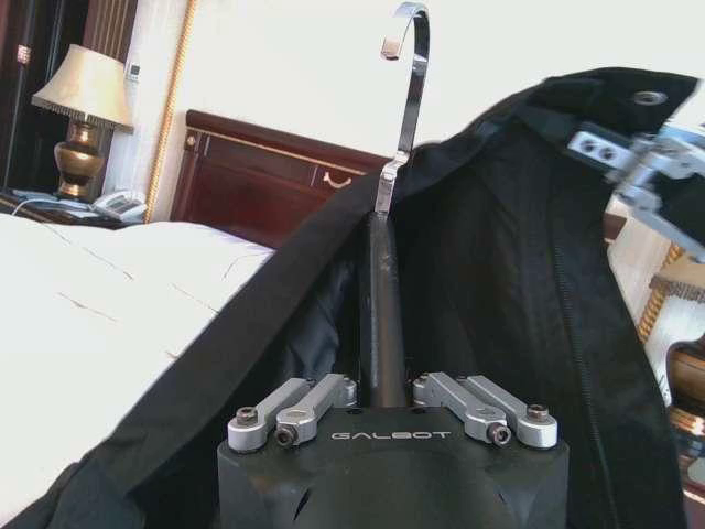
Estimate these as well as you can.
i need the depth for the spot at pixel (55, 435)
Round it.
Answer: 2 ft.
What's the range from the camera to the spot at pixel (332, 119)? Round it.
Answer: 6 ft.
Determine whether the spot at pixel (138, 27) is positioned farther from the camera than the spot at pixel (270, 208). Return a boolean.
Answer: True
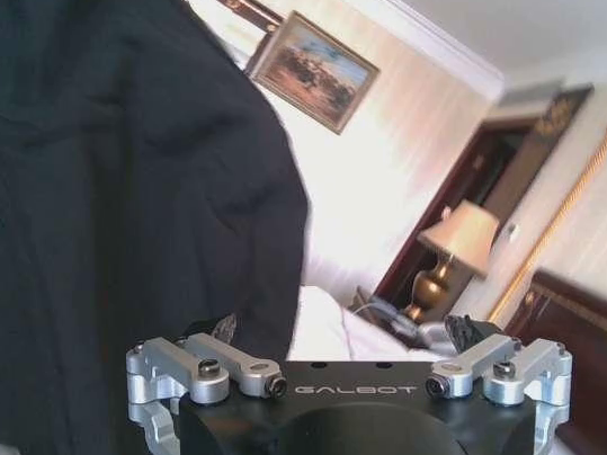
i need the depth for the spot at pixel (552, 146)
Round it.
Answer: 8 ft.
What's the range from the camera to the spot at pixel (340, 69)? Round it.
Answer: 11 ft.
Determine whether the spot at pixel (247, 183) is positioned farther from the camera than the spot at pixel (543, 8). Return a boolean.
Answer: False
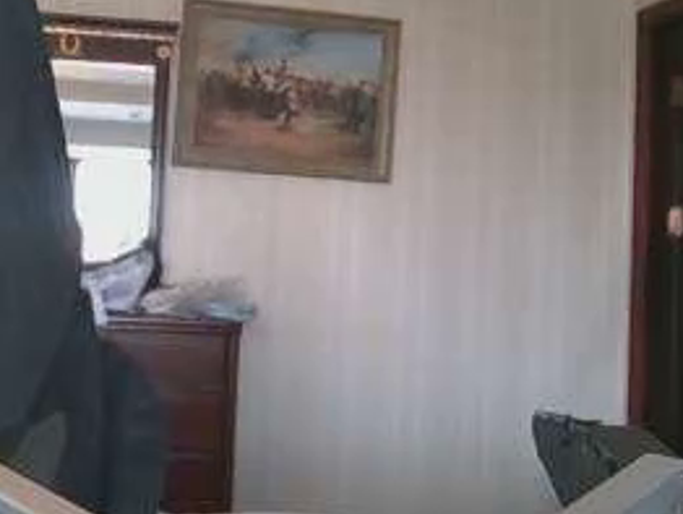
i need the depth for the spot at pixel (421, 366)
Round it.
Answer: 13 ft.
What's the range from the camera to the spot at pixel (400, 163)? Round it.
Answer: 13 ft.
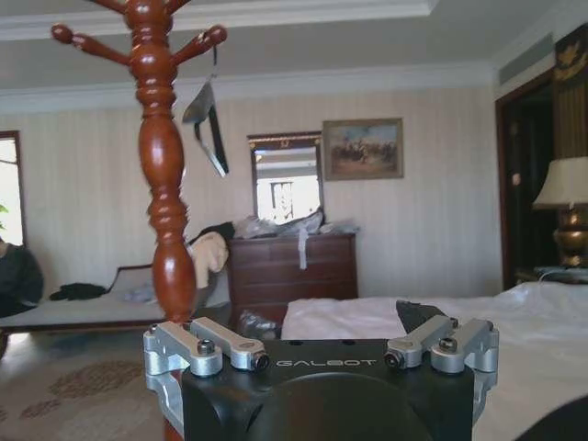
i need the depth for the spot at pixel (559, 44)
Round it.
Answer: 9 ft.
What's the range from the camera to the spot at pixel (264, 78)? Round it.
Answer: 12 ft.
